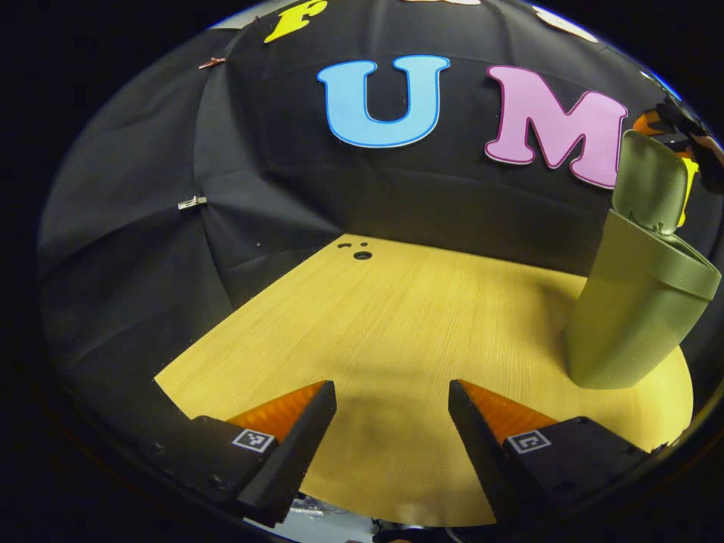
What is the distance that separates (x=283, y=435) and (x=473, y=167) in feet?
2.010

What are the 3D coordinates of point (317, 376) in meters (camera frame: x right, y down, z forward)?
(-0.070, 0.179, 0.329)

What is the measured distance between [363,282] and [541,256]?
49.7 centimetres

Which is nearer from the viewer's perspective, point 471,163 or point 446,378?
point 446,378

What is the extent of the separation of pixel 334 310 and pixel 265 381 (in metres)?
0.215

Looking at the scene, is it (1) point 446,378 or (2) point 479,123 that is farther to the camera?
(2) point 479,123

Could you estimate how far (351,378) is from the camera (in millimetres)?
326

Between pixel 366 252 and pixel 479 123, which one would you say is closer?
pixel 479 123

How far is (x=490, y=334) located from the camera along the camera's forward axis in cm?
38.2

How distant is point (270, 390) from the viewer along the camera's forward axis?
303 millimetres

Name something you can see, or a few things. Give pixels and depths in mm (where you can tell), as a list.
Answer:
- black cloth wall (267,188): 750 mm
- wooden table (395,324): 432 mm
- olive-green garbage bin (633,317)

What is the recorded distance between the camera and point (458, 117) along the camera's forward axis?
1.341ft

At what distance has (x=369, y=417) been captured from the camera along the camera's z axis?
264 mm

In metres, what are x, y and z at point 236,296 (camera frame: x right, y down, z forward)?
(-0.486, 0.106, 0.837)

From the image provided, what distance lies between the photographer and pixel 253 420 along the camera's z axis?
9.1 cm

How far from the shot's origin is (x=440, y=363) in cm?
34.1

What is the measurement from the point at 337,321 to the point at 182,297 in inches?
24.73

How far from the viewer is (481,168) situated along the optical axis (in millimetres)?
468
